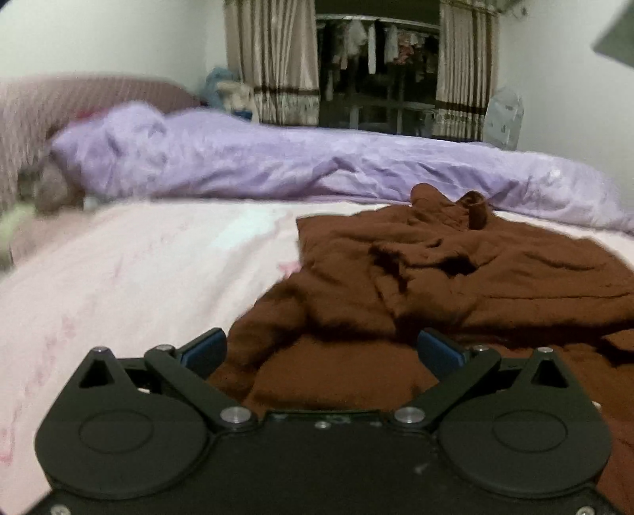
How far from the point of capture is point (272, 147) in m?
0.631

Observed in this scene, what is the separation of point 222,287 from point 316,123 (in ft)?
7.380

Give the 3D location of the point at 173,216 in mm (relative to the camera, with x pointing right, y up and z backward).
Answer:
(-238, 72, -429)

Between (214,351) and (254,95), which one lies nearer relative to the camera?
(214,351)

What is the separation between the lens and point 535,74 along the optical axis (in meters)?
1.508

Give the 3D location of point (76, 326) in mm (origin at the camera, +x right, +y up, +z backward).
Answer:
(-213, -56, -187)

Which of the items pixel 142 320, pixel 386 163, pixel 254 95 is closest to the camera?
pixel 142 320

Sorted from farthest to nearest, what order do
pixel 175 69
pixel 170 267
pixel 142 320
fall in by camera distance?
pixel 175 69 → pixel 170 267 → pixel 142 320

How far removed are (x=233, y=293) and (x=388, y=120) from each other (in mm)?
2986

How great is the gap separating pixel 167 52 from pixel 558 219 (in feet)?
7.954

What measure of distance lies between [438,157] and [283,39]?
212.3 cm

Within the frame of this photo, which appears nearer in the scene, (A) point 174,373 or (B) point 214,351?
(A) point 174,373

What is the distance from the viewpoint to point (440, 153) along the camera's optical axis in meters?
0.577

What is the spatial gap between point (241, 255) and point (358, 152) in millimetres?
357

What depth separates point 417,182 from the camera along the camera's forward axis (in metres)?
0.512

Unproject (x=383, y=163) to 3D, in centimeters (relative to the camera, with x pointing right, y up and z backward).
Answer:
(11.2, 18.4, -53.1)

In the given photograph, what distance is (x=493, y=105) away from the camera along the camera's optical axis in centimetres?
201.7

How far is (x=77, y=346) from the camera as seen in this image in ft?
0.550

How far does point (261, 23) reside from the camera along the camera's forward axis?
5.890 ft

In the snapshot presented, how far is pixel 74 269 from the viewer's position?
270 mm

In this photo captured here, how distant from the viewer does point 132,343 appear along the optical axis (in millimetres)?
182

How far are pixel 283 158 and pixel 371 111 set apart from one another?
2.610m

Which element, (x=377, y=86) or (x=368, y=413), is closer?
(x=368, y=413)
